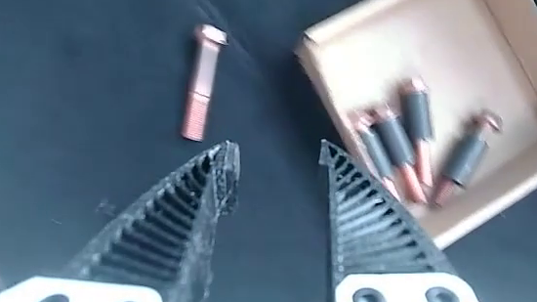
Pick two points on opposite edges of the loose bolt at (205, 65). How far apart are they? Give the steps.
Physical size: about 8.1 cm
Endpoints: (196, 140), (211, 25)
Size in the image = sqrt((211 - 196)^2 + (140 - 25)^2) = 116 px
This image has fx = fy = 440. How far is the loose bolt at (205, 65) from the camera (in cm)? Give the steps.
Depth = focal length * physical size / size in the image = 440 * 8.1 / 116 = 30.7 cm
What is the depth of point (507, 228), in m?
0.32
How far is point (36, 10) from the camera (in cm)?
30.5
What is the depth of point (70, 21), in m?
0.31
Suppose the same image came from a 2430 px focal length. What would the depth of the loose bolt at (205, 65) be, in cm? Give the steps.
Depth = focal length * physical size / size in the image = 2430 * 8.1 / 116 = 169.7 cm
